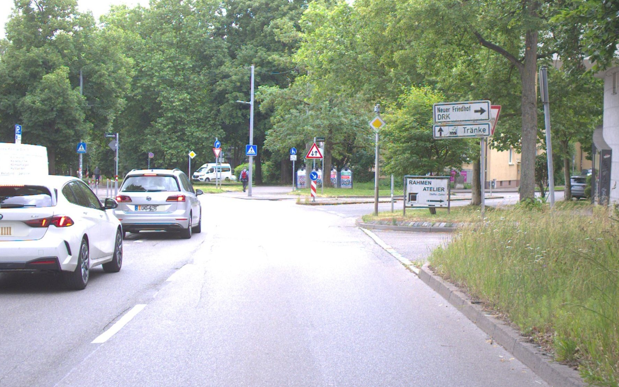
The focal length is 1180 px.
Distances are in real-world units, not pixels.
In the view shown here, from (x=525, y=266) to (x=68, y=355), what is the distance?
18.8 ft

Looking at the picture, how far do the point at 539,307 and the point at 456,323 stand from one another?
1.78m

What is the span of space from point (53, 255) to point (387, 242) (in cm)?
1280

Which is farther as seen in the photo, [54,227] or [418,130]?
[418,130]

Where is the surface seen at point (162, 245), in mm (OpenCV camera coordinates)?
(-3146, 1110, 25413)

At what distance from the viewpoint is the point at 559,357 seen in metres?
9.17

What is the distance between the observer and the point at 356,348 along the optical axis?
1047 centimetres

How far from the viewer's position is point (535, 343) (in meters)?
9.84

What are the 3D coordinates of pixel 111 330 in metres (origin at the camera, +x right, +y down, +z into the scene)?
(-1.93, 1.33, 11.58)

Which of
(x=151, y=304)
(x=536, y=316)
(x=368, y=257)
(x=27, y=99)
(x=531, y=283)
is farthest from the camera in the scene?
(x=27, y=99)

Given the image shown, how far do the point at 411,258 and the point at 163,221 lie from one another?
7.03m

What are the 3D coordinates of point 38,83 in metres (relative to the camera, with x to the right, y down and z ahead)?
(-16.01, -6.45, 70.03)

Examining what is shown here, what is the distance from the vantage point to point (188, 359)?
9902 mm

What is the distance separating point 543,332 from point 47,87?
206 feet

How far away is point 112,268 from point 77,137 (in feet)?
176

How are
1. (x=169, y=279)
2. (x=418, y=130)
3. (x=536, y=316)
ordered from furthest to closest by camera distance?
(x=418, y=130) → (x=169, y=279) → (x=536, y=316)

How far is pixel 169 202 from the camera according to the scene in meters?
26.0

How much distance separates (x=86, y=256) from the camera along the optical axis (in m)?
14.8

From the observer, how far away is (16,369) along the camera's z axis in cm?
935

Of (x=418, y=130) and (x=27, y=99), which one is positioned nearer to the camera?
(x=418, y=130)

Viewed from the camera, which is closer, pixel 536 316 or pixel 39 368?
pixel 39 368

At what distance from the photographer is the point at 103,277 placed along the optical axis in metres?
17.5

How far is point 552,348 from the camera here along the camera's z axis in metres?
9.45
